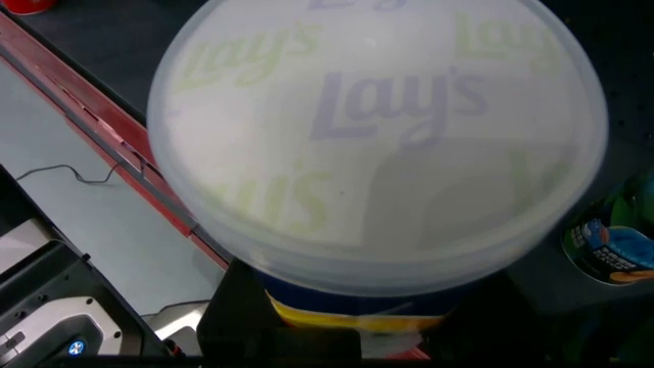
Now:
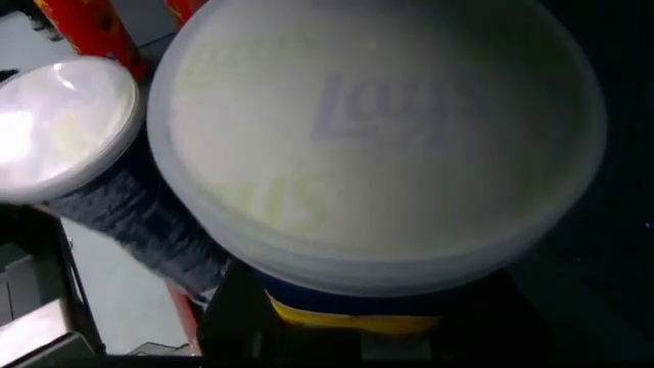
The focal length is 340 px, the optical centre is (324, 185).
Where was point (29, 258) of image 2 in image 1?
out of view
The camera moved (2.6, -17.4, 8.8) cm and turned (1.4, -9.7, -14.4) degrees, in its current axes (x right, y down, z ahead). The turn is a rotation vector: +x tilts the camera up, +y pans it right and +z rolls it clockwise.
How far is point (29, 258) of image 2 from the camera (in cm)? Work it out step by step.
Same point in image 1: out of view, so can't triangulate
Estimated depth ≈ 46.1 cm
